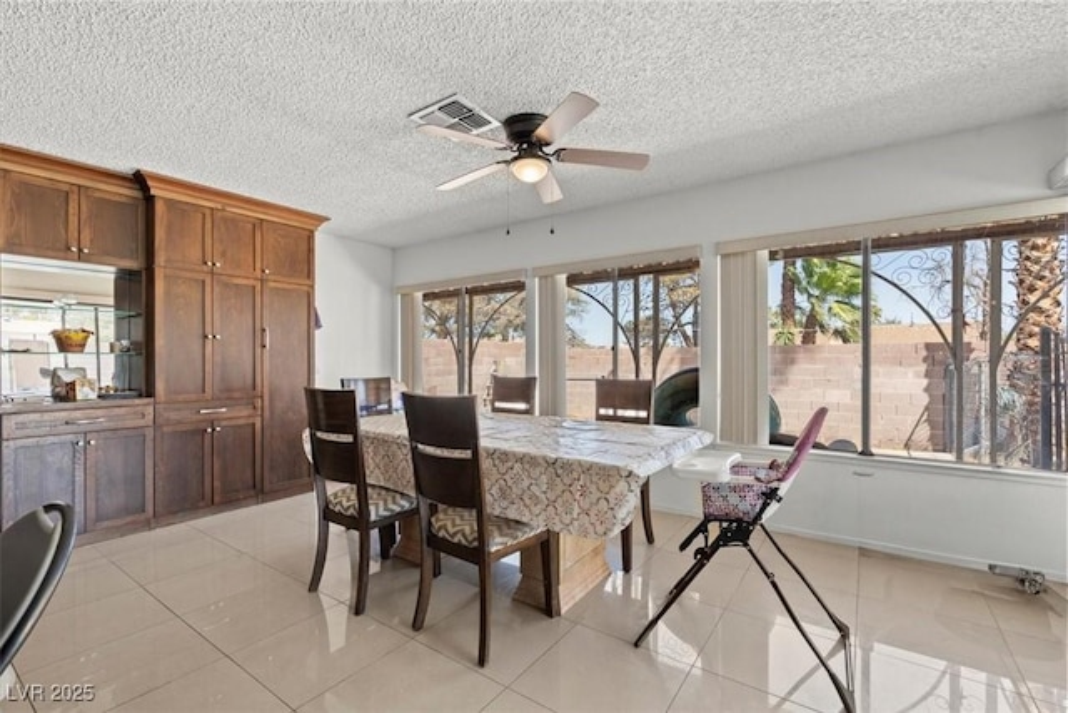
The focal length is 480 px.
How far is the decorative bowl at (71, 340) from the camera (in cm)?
340.2
